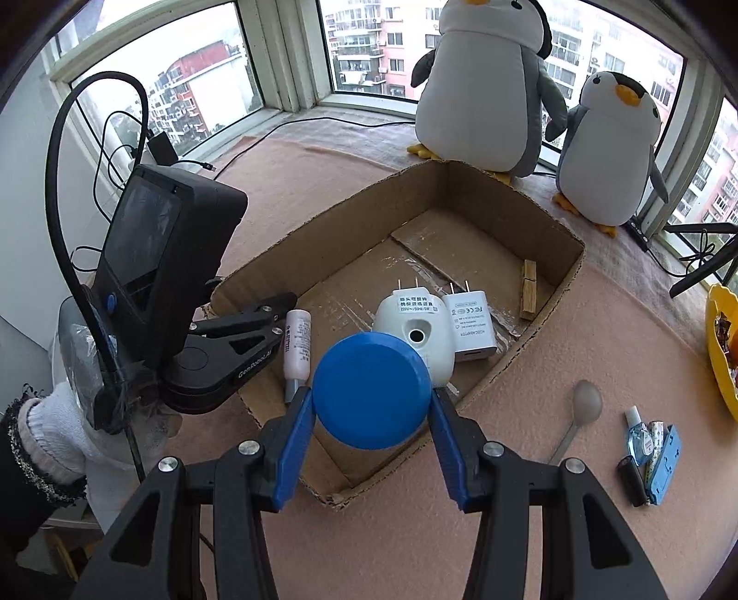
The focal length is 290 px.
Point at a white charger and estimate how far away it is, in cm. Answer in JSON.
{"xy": [471, 323], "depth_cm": 19.5}
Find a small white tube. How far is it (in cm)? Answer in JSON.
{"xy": [295, 346], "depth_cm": 20.2}
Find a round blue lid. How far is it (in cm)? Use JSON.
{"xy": [371, 390], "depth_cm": 11.0}
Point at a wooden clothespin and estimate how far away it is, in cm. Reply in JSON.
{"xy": [528, 296], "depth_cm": 21.2}
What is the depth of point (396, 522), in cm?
16.1
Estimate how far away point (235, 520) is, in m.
0.05
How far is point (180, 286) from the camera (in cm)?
9.7
